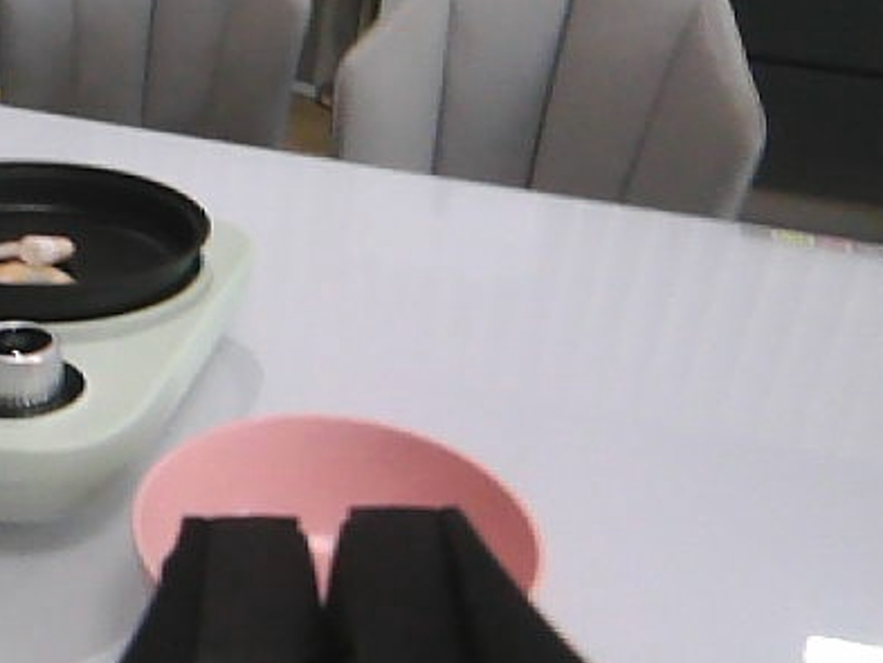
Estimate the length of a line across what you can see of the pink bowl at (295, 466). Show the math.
Physical size ≈ 12.9 cm
Edges: (138, 495), (522, 507)
Apparent size = √((522 - 138)² + (507 - 495)²) = 384 px
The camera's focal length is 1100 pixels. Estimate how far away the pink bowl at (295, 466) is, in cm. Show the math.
Distance from the camera = focal length × physical size / apparent size = 1100 × 12.9 / 384 = 37.0 cm
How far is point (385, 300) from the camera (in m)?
0.672
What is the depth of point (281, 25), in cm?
169.5
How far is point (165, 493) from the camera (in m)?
0.370
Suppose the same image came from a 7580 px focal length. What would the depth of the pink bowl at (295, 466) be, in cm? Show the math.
Distance from the camera = focal length × physical size / apparent size = 7580 × 12.9 / 384 = 254.6 cm
